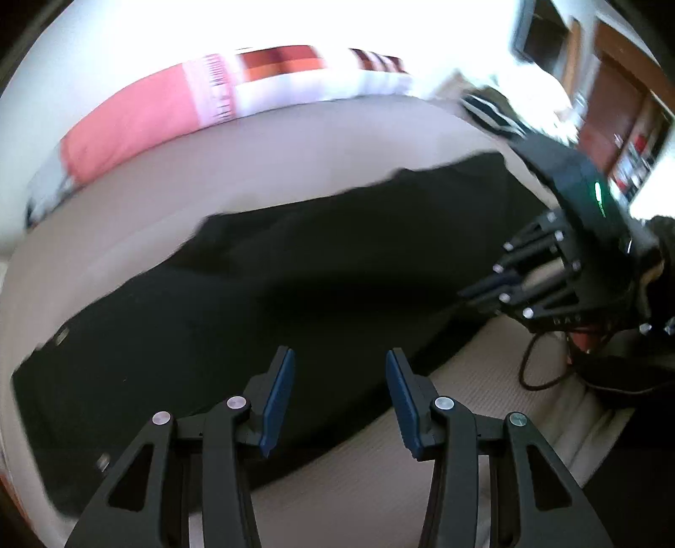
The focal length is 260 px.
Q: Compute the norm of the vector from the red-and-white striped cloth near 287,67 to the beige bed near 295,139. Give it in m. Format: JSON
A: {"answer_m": 0.194}
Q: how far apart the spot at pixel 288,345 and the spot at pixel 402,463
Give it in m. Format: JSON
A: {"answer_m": 0.121}
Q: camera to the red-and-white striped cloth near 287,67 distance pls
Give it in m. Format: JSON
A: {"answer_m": 0.372}
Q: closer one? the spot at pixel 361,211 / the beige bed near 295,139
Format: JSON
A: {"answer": "spot at pixel 361,211"}
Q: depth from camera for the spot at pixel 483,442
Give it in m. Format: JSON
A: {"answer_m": 0.060}
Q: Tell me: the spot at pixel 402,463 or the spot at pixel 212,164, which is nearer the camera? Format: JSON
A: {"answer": "spot at pixel 402,463"}
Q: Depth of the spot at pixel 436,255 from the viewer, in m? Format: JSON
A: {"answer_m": 0.238}
